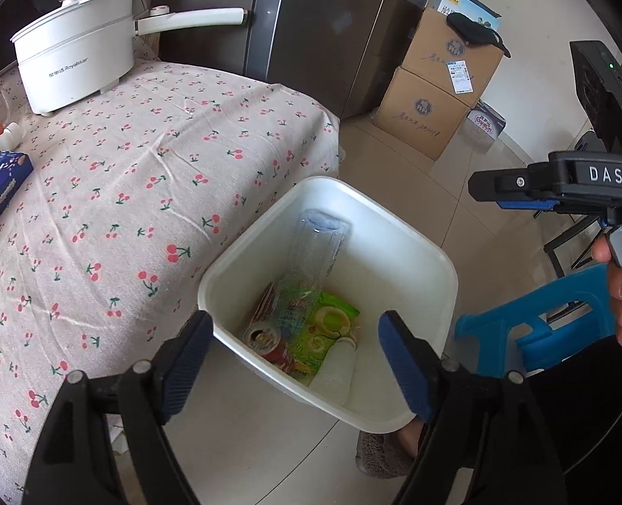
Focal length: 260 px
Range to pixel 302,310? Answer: 396 millimetres
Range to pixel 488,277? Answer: 681 millimetres
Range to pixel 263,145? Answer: 221 millimetres
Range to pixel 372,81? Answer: 796 millimetres
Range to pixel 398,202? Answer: 730 millimetres
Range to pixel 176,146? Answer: 196 millimetres
